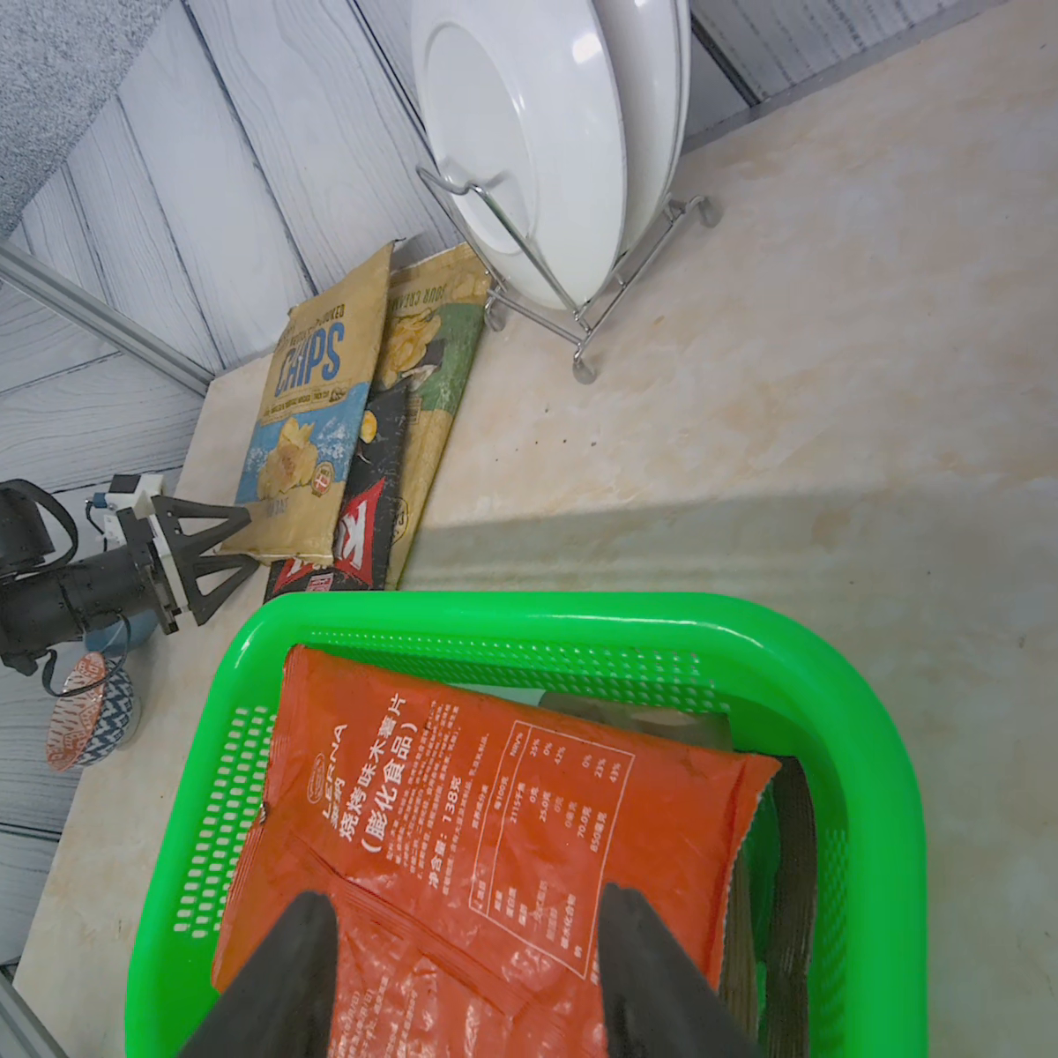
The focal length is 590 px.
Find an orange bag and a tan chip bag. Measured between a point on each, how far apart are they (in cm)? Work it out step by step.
Orange bag: pixel (458, 809), depth ≈ 25.2 cm
Tan chip bag: pixel (330, 343), depth ≈ 53.9 cm
Offset across the image ≈ 30.8 cm
Depth offset = 53.9 - 25.2 = 28.7 cm
Total distance = sqrt(offset across the image^2 + depth offset^2) = sqrt(30.8^2 + 28.7^2) = 42.1 cm
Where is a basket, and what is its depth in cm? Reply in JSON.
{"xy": [688, 651], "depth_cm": 21.7}
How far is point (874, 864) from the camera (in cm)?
15.8
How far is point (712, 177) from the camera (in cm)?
38.5
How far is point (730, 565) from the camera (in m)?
0.30
